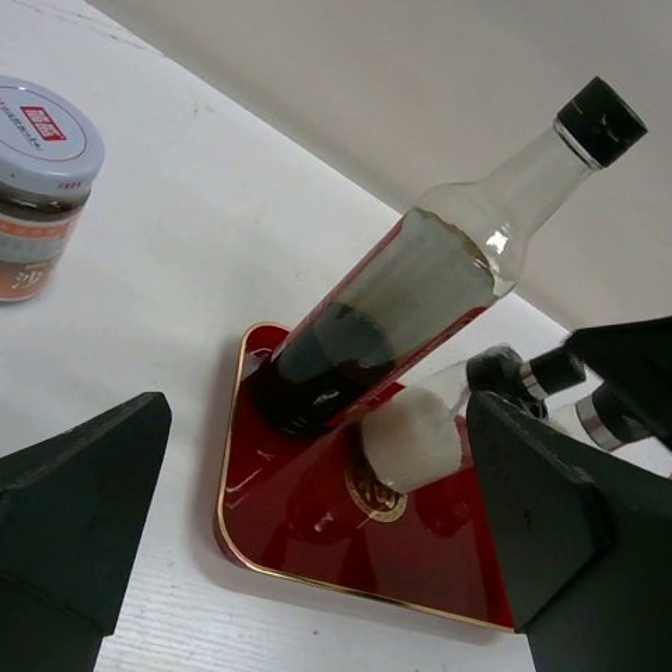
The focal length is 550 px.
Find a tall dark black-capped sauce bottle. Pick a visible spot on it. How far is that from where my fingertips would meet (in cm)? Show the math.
Where the fingertips would meet: at (315, 404), depth ≈ 14.9 cm
Tall dark black-capped sauce bottle: at (450, 258), depth ≈ 24.9 cm
Ahead = object depth - fingertip depth = 24.9 - 14.9 = 10.0 cm
Right of the fingertips ≈ 5.8 cm
Down from the fingertips ≈ -5.6 cm
Total distance = sqrt(ahead^2 + right^2 + down^2) = sqrt(10.0^2 + 5.8^2 + (-5.6)^2) = 12.8 cm
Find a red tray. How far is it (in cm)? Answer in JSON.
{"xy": [429, 560], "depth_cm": 36.2}
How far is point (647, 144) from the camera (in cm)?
60.2
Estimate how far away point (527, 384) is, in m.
0.309
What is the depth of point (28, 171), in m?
0.223
